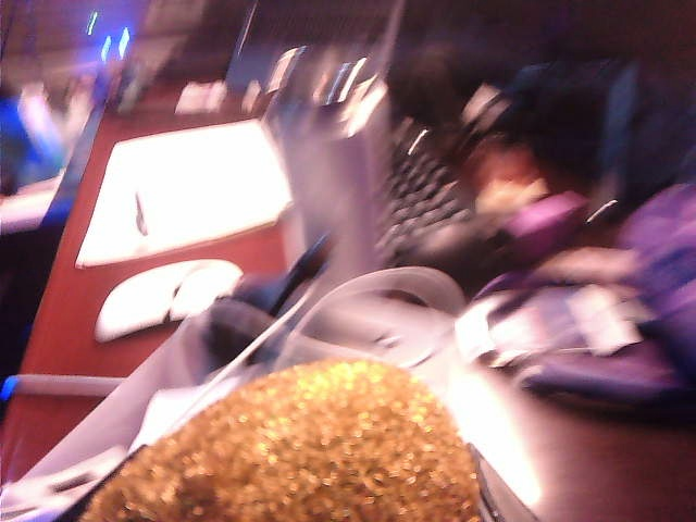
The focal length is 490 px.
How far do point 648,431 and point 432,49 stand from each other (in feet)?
2.05

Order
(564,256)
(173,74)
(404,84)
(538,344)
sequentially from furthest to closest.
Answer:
1. (173,74)
2. (404,84)
3. (564,256)
4. (538,344)

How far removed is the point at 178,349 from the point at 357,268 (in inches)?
4.63

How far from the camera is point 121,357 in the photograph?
0.37 m

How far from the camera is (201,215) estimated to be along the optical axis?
1.786 feet

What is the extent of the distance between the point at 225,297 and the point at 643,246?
0.29 meters

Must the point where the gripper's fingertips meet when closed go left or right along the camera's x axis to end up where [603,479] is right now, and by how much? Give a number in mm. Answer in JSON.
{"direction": "right", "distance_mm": 145}

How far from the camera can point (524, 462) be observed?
0.930 feet

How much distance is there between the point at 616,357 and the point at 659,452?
0.07 metres

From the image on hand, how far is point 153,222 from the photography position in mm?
540

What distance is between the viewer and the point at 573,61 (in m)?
0.62

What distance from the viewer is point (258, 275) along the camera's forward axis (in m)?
0.45

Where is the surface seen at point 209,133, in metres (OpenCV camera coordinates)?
(-0.221, -0.193, 0.757)

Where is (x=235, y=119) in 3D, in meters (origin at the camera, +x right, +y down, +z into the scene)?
(-0.192, -0.227, 0.803)

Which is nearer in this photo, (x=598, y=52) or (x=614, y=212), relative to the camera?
(x=614, y=212)

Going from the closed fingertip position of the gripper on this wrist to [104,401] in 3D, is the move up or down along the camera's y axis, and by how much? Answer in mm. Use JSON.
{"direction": "down", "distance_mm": 30}

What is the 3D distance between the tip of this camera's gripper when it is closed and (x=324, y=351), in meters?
0.17

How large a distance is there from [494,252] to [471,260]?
0.072 feet

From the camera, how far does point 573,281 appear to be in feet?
1.29

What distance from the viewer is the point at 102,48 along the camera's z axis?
107.8cm

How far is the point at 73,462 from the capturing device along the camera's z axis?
0.22m

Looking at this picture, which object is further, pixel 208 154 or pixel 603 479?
pixel 208 154

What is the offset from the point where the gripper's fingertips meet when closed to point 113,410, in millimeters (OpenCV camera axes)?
(-106, 35, 142)

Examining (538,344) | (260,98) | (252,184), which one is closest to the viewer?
(538,344)

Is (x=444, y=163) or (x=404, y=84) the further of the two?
(x=404, y=84)

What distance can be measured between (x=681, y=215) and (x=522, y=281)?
117 millimetres

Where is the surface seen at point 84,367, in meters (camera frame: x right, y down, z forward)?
(-0.200, 0.080, 0.369)
